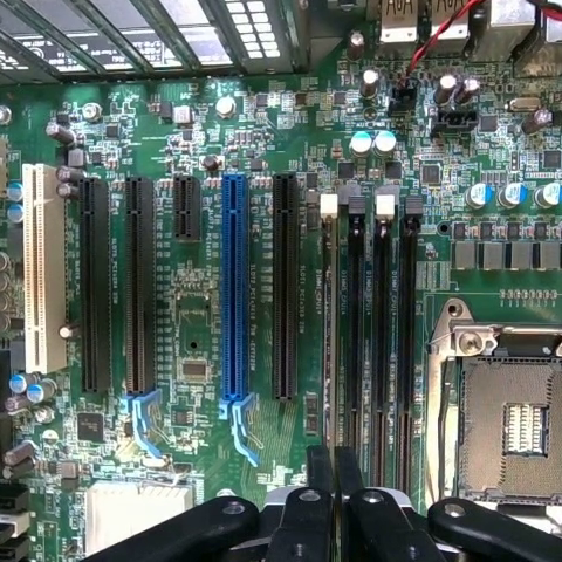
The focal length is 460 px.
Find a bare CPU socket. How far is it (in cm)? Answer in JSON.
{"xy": [525, 410], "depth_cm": 18.2}
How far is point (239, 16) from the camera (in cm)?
14.6
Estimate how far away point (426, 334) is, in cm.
18.5
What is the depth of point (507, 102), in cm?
17.9
